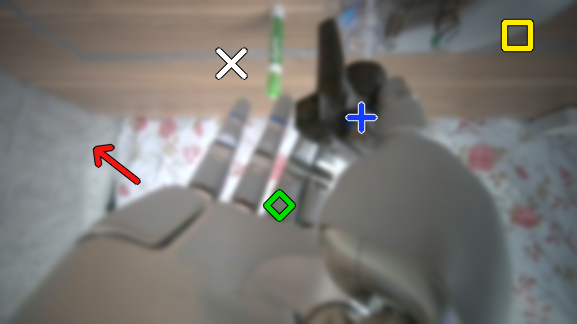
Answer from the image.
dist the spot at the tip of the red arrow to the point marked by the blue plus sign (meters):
0.828
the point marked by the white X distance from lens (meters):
0.384
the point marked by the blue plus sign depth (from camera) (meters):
0.105
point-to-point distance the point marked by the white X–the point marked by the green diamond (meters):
0.353
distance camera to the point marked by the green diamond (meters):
0.119
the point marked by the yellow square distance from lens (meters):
0.313
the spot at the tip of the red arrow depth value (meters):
0.624
